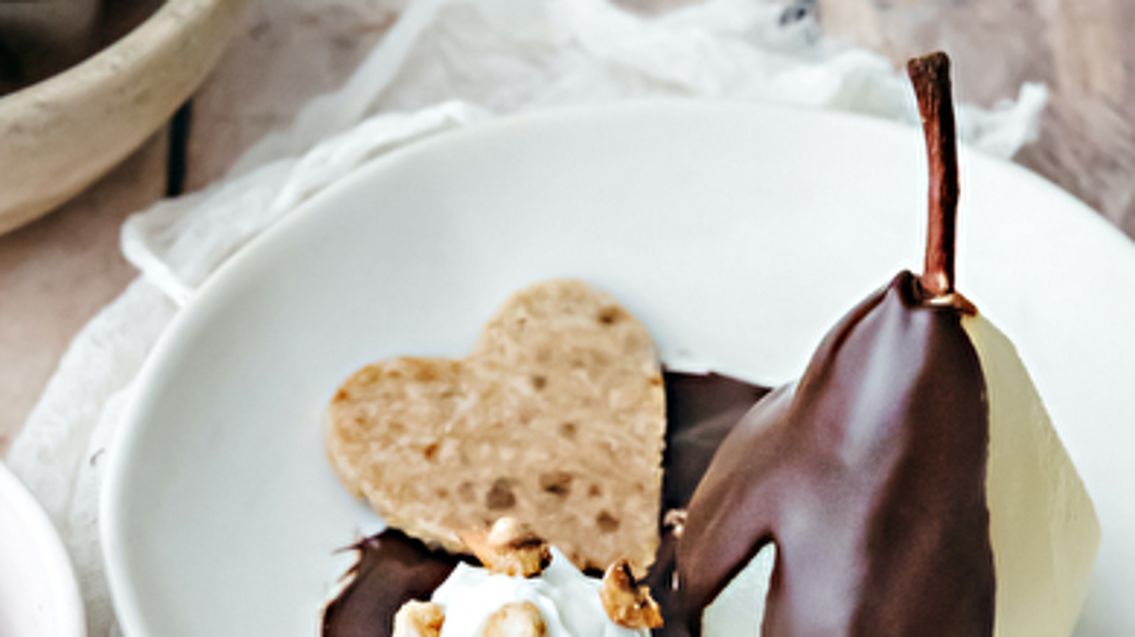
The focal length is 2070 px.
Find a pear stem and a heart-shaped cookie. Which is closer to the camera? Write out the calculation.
Pear stem: at (938, 170), depth: about 30.3 cm
Heart-shaped cookie: at (516, 429), depth: about 38.9 cm
Comparison: 30.3 < 38.9
Answer: pear stem
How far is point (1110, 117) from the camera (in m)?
0.478
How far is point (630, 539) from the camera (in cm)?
37.2
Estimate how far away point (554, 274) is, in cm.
42.1
